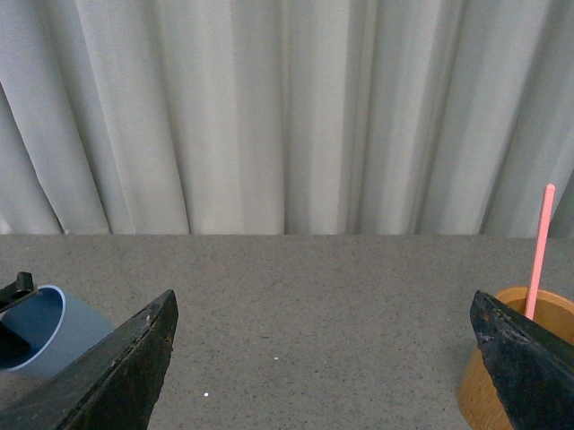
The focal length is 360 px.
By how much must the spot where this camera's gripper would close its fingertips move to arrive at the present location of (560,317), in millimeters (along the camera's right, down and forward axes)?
(236, 66, 217)

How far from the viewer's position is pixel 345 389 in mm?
381

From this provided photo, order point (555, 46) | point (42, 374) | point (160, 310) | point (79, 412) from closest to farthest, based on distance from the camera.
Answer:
point (79, 412) → point (160, 310) → point (42, 374) → point (555, 46)

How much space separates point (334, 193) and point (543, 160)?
34.6cm

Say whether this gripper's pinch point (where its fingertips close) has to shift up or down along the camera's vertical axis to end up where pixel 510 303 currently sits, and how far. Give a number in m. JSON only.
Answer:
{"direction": "down", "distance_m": 0.054}

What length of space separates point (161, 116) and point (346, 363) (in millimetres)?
430

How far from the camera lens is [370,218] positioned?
2.195 feet

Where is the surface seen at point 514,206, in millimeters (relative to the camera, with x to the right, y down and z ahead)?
(412, -23, 644)

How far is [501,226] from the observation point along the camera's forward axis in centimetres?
67.6

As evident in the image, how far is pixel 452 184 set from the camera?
621 mm

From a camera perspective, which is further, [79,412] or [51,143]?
[51,143]

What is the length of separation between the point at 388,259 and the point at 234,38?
397 mm

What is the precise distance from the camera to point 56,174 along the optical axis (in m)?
0.562

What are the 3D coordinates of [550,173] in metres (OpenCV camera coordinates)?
(0.430, -0.075, 0.579)

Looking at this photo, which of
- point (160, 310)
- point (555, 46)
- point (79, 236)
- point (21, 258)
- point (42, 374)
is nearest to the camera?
point (160, 310)

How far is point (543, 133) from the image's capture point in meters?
0.569

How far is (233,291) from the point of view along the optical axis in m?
0.512

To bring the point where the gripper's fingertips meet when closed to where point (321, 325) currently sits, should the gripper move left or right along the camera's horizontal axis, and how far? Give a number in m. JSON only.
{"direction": "right", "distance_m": 0.036}

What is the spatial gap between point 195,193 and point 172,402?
0.348m

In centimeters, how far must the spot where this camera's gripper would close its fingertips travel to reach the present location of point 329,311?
39.3

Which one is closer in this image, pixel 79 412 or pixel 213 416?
pixel 79 412

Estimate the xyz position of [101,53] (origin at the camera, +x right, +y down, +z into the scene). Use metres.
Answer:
(-0.245, -0.219, 0.466)

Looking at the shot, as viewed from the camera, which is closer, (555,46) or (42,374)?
(42,374)

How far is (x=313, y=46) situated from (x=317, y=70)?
1.28 inches

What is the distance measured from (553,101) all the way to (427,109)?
0.199 metres

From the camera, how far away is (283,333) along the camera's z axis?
0.446m

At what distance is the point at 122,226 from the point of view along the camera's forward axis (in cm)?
64.1
